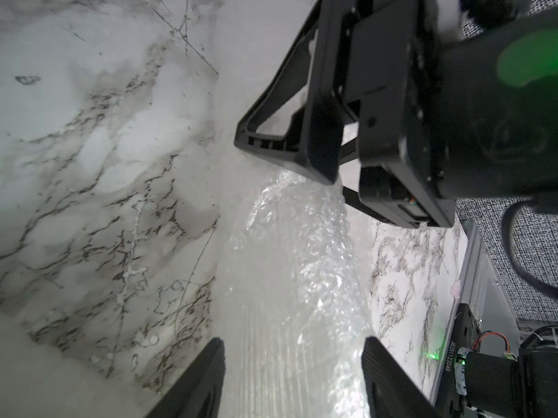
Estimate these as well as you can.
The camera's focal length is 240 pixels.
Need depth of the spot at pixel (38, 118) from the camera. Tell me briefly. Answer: Measured from the camera, the spot at pixel (38, 118) is 12.8 cm away.
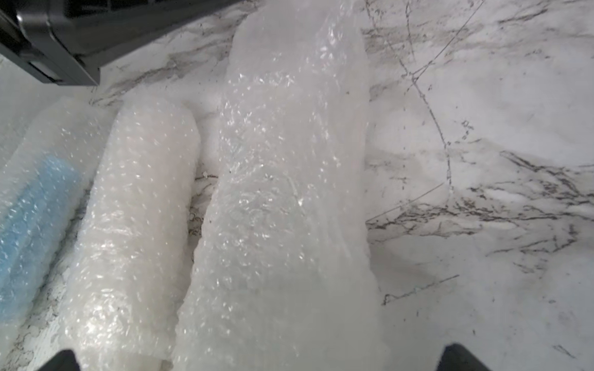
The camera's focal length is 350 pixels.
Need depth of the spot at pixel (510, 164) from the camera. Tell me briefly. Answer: Measured from the camera, the spot at pixel (510, 164) is 23.7 cm away.
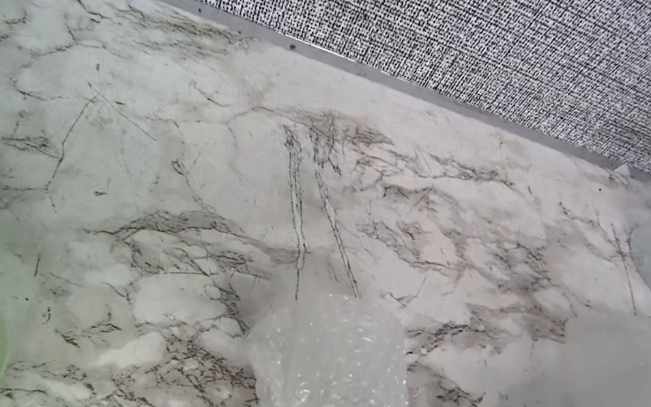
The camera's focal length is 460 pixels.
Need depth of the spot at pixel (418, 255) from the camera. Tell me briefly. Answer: Measured from the camera, the spot at pixel (418, 255) is 39.3 cm away.
